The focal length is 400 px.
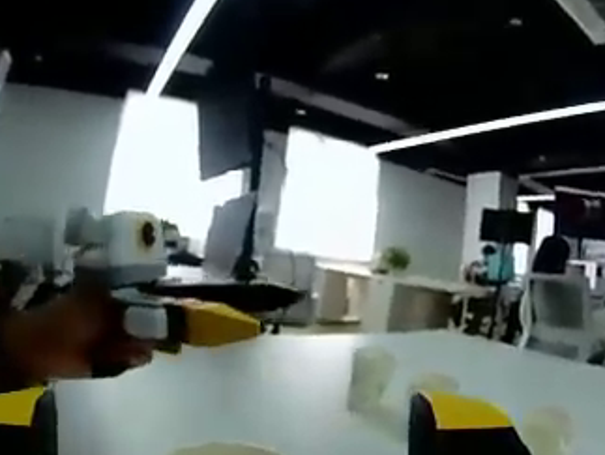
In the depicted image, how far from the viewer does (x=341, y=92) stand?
462.1 centimetres

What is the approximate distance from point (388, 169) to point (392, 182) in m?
0.22

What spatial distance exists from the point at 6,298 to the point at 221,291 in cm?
233.2

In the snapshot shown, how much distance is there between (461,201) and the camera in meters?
7.16

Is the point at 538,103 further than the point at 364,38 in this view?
Yes

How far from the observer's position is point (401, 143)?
18.192ft

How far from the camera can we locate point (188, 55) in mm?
3876

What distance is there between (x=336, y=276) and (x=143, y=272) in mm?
4978

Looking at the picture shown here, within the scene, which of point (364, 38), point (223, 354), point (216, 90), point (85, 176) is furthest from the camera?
point (85, 176)

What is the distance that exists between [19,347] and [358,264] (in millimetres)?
6042

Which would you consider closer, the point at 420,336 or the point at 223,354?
the point at 223,354

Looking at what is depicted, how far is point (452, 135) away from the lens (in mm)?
4750

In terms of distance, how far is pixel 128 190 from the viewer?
4732 mm

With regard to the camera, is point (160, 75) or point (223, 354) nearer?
point (223, 354)

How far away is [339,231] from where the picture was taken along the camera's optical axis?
20.116ft

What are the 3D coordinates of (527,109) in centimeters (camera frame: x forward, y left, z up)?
(394.8, -267.6, 130.9)

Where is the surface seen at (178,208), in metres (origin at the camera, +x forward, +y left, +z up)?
(5.022, 1.611, 0.246)

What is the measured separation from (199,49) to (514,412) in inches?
163.05

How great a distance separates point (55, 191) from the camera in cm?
426.7

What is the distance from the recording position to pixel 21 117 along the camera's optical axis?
403.7cm

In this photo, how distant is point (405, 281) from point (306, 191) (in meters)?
2.35

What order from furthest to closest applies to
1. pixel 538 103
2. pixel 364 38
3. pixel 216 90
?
pixel 538 103 > pixel 364 38 > pixel 216 90

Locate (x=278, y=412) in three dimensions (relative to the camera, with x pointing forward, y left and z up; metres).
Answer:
(0.506, 0.025, -0.255)
